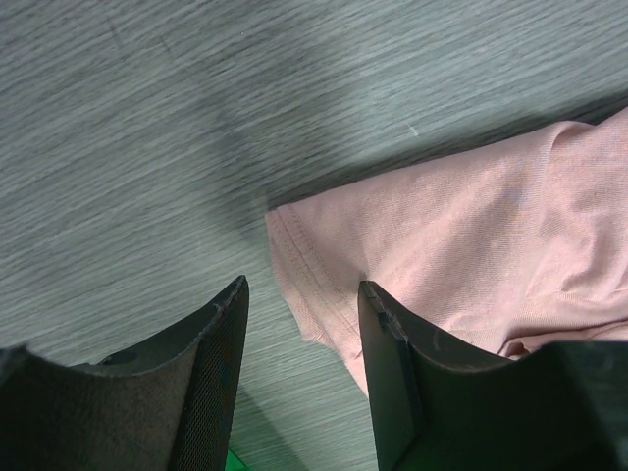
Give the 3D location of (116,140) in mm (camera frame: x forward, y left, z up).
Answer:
(140, 73, 35)

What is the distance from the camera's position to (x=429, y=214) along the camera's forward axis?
5.53 inches

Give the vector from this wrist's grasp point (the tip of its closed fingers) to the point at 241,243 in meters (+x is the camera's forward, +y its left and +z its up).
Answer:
(0.014, 0.028, 0.016)

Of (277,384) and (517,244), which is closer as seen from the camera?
(517,244)

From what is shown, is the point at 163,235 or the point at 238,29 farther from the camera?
the point at 163,235

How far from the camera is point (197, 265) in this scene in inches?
6.61

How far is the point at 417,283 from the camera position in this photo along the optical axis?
0.516 feet

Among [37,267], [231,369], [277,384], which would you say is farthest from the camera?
[277,384]

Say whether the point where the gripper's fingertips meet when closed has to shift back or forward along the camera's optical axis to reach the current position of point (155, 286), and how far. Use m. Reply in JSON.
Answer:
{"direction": "forward", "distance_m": 0.022}

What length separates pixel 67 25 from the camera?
12.1 centimetres

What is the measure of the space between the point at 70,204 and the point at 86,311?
0.055 meters

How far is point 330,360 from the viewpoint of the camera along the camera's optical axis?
20.1 centimetres

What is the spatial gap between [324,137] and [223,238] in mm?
59

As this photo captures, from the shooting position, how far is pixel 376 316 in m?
0.109

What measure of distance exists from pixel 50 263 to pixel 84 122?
0.218 ft

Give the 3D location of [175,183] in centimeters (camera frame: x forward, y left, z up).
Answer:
(14.9, 5.4, 2.1)

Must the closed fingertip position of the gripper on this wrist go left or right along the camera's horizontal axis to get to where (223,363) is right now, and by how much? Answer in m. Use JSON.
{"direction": "left", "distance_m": 0.021}

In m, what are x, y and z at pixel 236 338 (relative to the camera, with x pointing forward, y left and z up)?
(0.121, 0.024, -0.031)

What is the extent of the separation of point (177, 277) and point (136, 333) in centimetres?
4.1

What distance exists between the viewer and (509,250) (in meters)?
0.142

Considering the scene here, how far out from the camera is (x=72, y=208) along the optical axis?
0.152 m

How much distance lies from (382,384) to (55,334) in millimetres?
163

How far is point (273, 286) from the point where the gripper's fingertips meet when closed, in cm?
3.1

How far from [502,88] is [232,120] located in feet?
0.323

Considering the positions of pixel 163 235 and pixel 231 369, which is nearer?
pixel 231 369

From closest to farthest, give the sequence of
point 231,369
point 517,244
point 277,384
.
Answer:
1. point 231,369
2. point 517,244
3. point 277,384

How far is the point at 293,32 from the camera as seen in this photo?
0.126 m
